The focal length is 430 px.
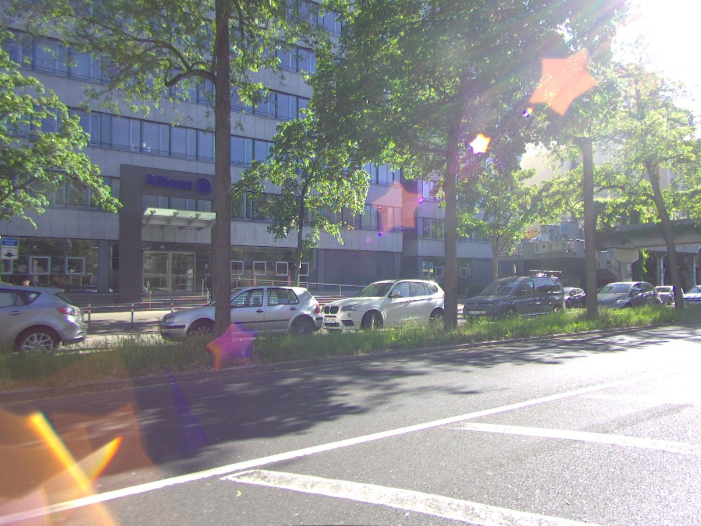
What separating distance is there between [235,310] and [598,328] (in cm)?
1110

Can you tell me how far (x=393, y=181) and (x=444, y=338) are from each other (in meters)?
28.8

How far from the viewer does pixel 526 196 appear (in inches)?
1092

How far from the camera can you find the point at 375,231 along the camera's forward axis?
1442 inches

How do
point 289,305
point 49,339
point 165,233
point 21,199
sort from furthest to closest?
point 165,233, point 21,199, point 289,305, point 49,339

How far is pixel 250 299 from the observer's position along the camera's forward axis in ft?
38.3

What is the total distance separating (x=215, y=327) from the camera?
27.0 feet

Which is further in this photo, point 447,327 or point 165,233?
point 165,233

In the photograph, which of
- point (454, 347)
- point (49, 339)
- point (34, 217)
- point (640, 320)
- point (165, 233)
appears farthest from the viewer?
point (165, 233)

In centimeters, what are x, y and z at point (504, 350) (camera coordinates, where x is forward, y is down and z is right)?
(949, 183, 333)

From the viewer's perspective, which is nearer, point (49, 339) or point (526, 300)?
point (49, 339)

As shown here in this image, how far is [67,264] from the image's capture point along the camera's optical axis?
1061 inches

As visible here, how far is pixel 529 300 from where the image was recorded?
53.1ft

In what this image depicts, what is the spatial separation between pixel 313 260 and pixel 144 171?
14002mm

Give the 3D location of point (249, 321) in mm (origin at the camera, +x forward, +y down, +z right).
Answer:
(10352, 1348, -2451)

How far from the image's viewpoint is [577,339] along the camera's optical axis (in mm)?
11170

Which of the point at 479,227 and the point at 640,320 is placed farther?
the point at 479,227

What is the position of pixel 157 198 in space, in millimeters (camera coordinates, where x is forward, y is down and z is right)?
(27735, -4018, -12606)

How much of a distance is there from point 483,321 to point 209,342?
8047 millimetres

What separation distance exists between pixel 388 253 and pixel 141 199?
19835 millimetres

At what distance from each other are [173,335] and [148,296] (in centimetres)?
1678

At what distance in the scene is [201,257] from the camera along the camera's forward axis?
2964 cm

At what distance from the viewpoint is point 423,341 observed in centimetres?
1005
